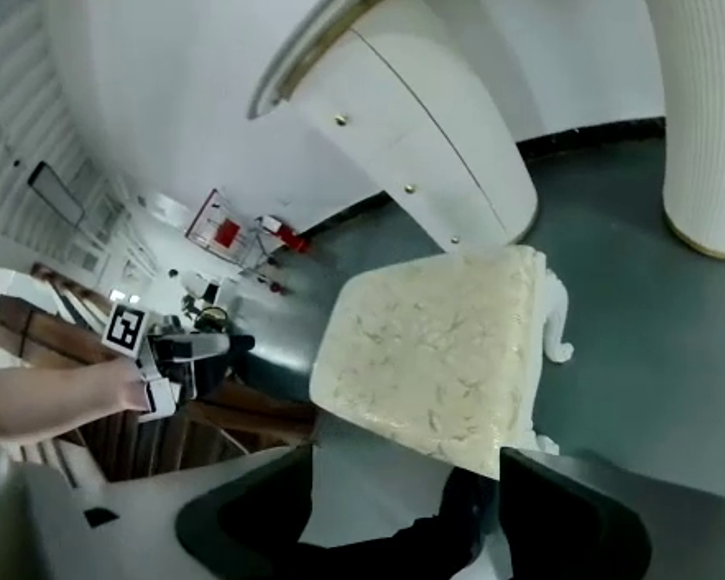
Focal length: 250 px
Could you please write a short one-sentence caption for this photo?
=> A wide-angle view looks down on a cream patterned seat in a white-walled room with a grey-green floor.
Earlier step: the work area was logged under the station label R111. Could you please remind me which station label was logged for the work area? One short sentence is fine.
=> The work area was logged under station label R111.
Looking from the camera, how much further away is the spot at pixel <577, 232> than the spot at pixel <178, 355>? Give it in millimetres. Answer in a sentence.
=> That's about 291mm.
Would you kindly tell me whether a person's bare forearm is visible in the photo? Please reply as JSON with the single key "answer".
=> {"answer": "yes"}
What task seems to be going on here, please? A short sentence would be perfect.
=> Someone seems to be using hand-held grippers around a cream patterned seat, though the exact task isn't clear.
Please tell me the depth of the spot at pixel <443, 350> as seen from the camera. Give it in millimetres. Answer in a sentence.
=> It's about 240mm away.
